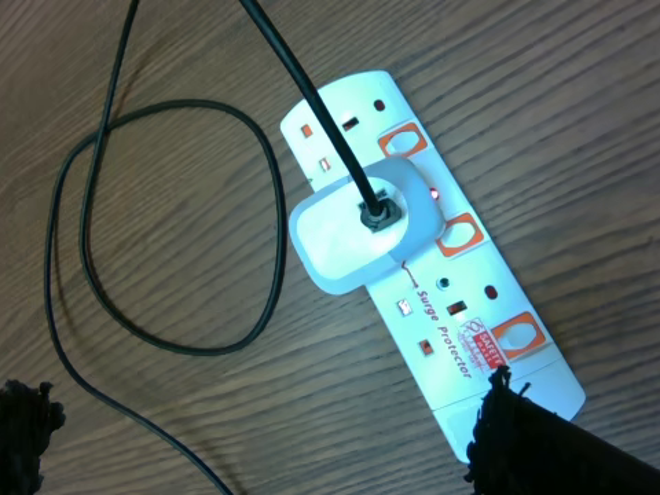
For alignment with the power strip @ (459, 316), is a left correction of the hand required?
Nope.
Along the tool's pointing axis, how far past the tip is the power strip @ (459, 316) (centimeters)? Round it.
11 centimeters or so.
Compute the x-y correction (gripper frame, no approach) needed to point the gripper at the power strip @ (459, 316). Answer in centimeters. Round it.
Shift 9 centimeters to the right and 5 centimeters down.
